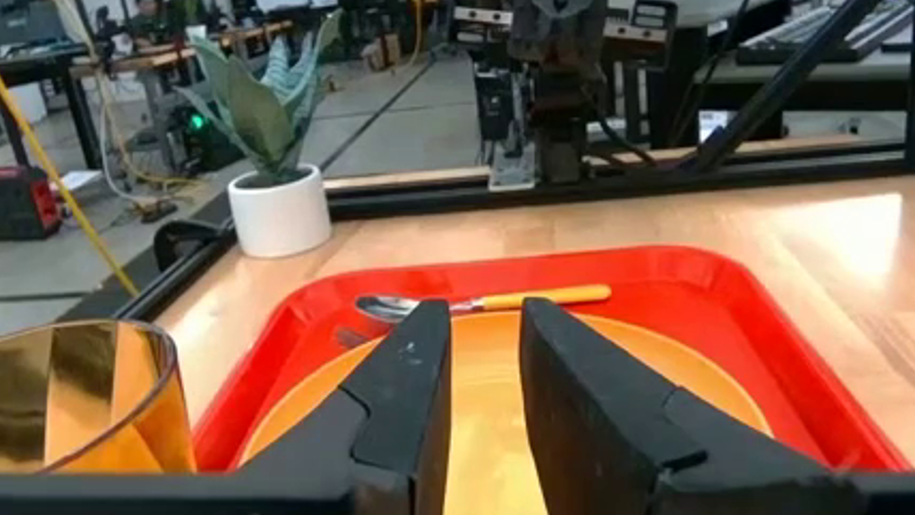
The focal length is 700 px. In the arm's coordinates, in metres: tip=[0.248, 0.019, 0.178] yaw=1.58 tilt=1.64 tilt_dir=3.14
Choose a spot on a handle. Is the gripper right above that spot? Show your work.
Handle: at (591, 293)
Going straight down, the gripper lands: below the image
Gap right in the image ≈ 0.088 m
Gap up in the image ≈ 0.388 m
Image right, in the arm's axes = (cos(yaw), sin(yaw)) = (cos(1.58), sin(1.58)) = (-0.009, 1.000)
Image up, in the arm's axes = (-sin(yaw), cos(yaw)) = (-1.000, -0.009)
Move = gap right × image right + gap up × image up = 0.088 × (-0.009, 1.000) + 0.388 × (-1.000, -0.009) = (-0.389, 0.085) m
Goal = tip + move = (0.248, 0.019) + (-0.389, 0.085) = (-0.141, 0.104) m
Distance to move = √((-0.389)² + 0.085²) = 0.398 m
Lined up (within 0.02 m)? 0.398 ≥ 0.02, so no
